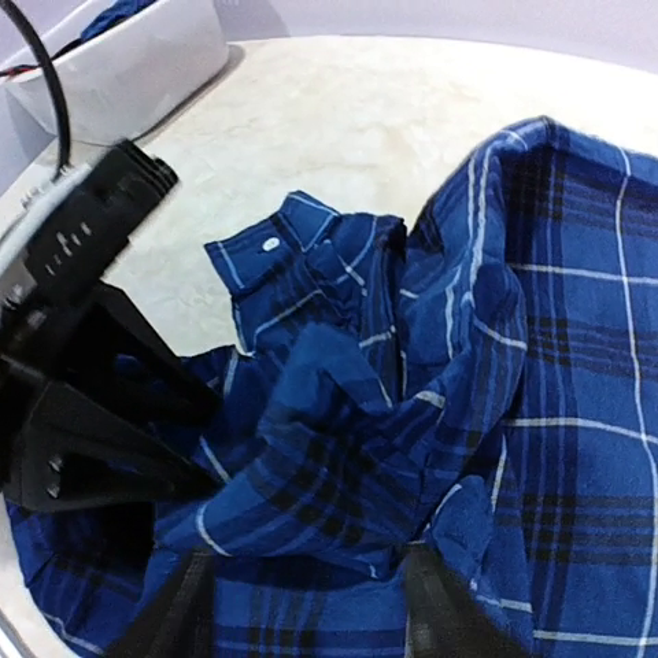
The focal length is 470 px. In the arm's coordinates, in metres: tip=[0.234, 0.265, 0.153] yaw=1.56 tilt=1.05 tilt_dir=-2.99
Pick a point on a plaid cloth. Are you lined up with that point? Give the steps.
Plaid cloth: at (498, 384)
Going straight down, the gripper lands at: (374, 582)
Gap right in the image ≈ 0.061 m
Gap up in the image ≈ 0.075 m
Image right, in the arm's axes = (cos(yaw), sin(yaw)) = (cos(1.56), sin(1.56)) = (0.011, 1.000)
Image up, in the arm's axes = (-sin(yaw), cos(yaw)) = (-1.000, 0.011)
Move = gap right × image right + gap up × image up = 0.061 × (0.011, 1.000) + 0.075 × (-1.000, 0.011) = (-0.074, 0.062) m
New position = tip + move = (0.234, 0.265) + (-0.074, 0.062) = (0.160, 0.327) m
Distance to move = √((-0.074)² + 0.062²) = 0.097 m
Lined up (within 0.02 m)? 0.097 ≥ 0.02, so no
